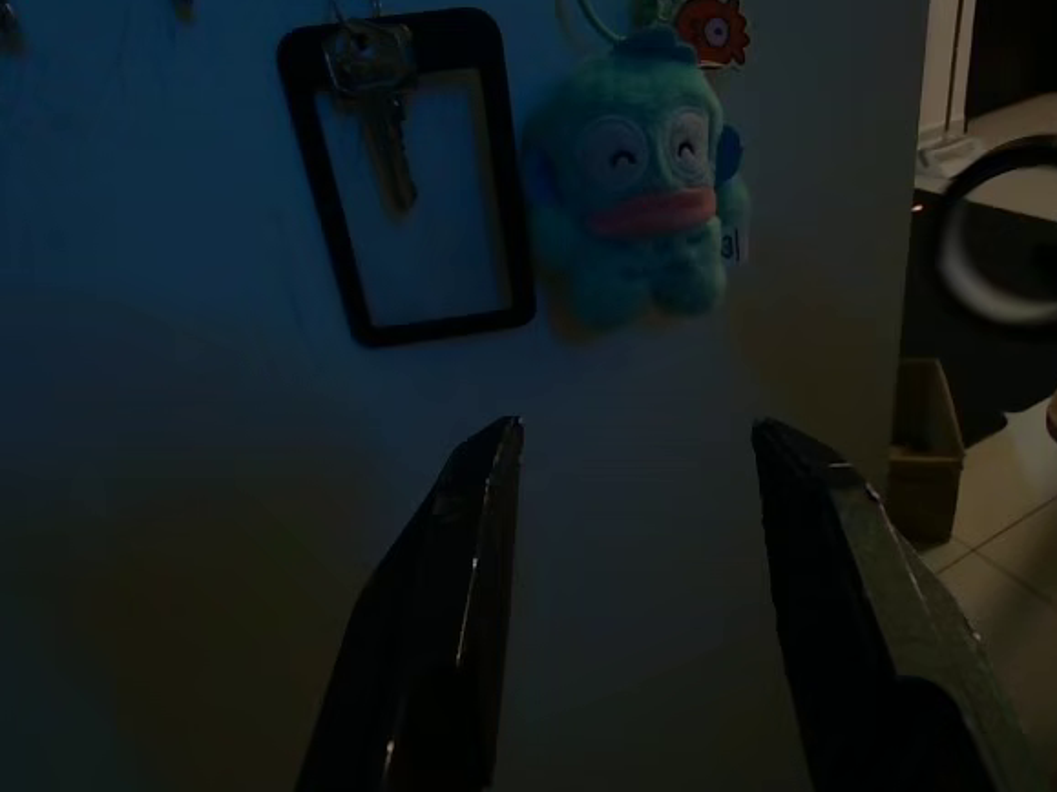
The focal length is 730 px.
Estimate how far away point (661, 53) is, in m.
0.244
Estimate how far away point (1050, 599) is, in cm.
95.8
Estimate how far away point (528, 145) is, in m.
0.241
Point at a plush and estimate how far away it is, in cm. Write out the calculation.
Position in the image: (634, 188)
Opposite edges: (613, 47), (655, 305)
Span in pixels = √((655 − 613)² + (305 − 47)²) = 261 px
Physical span ≈ 8.9 cm
Depth = focal length × physical span ÷ span in pixels = 730 × 8.9 ÷ 261 = 24.9 cm
